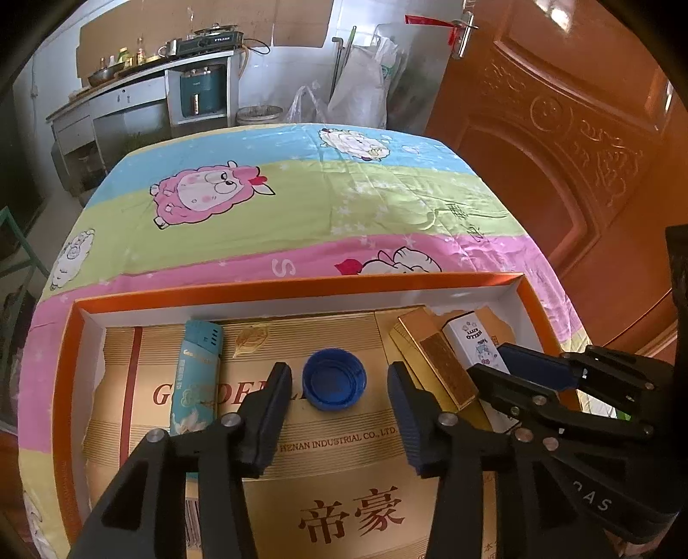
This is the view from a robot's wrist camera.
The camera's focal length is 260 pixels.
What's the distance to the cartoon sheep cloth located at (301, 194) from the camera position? 218 millimetres
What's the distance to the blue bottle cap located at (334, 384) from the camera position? 124 millimetres
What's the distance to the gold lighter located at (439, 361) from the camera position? 125 millimetres
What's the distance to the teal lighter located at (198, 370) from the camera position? 110 millimetres
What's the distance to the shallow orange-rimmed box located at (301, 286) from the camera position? 129 millimetres
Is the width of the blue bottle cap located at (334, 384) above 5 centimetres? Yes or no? no
